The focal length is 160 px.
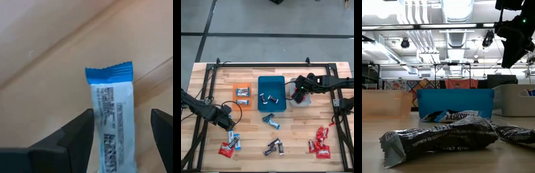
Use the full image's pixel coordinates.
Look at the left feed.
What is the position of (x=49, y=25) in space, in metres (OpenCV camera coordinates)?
(-0.026, -0.044, 0.117)

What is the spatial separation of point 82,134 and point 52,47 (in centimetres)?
7.2

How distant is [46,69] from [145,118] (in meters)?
0.086

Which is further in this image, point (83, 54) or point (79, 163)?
point (83, 54)

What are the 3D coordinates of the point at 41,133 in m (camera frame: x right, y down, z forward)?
(-0.036, 0.038, 0.133)

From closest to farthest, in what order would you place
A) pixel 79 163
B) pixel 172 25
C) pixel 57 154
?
pixel 57 154 < pixel 79 163 < pixel 172 25

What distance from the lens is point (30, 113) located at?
13.2 cm

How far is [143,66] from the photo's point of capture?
4.39 inches

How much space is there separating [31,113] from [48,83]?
29 mm

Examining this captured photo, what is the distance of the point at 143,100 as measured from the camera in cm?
11.6

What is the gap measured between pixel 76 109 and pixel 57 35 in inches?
2.26

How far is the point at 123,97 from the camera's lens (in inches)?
4.02

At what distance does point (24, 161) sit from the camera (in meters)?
0.038

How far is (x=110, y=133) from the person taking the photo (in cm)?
10.7

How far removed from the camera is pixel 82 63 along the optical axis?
118mm

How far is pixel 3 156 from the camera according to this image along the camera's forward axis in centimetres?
3.8
